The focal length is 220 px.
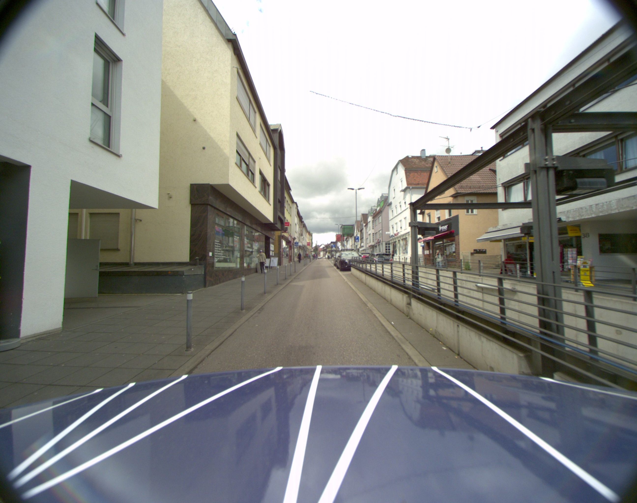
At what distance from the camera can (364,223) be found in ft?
216

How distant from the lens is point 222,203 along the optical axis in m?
10.8

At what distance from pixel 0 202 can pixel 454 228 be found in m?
24.4

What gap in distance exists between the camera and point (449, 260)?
21.6 metres

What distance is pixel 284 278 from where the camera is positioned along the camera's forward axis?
14463mm

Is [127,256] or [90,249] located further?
[127,256]

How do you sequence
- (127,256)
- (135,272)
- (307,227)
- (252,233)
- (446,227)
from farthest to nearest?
(307,227) > (446,227) > (252,233) > (127,256) > (135,272)

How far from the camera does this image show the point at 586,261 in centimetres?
1023

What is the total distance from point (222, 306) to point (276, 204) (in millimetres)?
12789

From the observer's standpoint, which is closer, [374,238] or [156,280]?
[156,280]

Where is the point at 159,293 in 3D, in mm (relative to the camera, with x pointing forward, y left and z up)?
(7834, 5620, -1386)

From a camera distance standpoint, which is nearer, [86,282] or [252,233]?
[86,282]

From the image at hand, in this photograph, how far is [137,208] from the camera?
5.97 metres

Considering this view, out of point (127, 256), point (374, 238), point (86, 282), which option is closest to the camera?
point (86, 282)

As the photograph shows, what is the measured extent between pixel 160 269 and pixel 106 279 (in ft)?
5.53

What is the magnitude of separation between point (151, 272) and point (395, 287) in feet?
29.8

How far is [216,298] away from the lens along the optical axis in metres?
8.06

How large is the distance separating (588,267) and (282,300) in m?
13.1

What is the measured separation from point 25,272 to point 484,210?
867 centimetres

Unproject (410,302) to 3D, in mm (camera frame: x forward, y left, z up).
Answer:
(5014, -2022, -1096)

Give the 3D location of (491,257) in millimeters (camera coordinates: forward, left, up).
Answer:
(19496, -15011, -296)

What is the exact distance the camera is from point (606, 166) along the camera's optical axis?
12.0 metres

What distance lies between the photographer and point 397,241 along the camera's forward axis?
36.2 m
